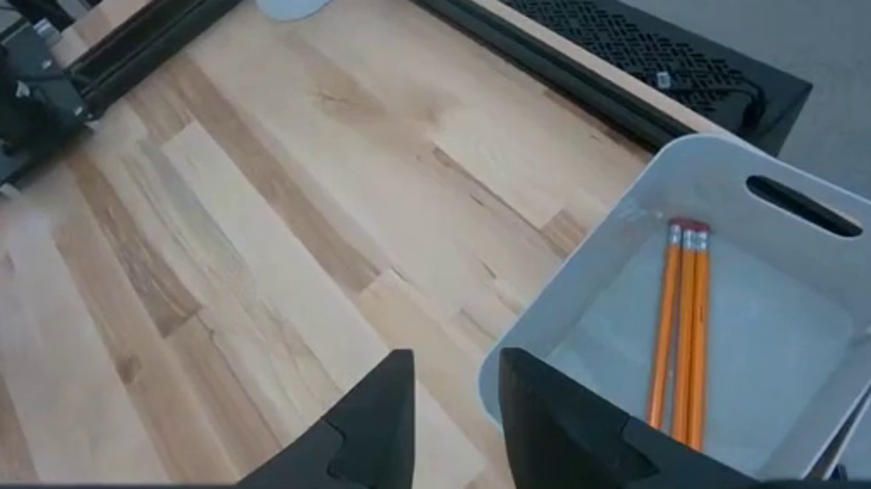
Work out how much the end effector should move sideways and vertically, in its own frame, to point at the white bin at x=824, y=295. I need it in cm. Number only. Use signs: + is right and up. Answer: 22.9, -6.7
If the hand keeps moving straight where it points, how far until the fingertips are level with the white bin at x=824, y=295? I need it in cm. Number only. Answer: 19.3
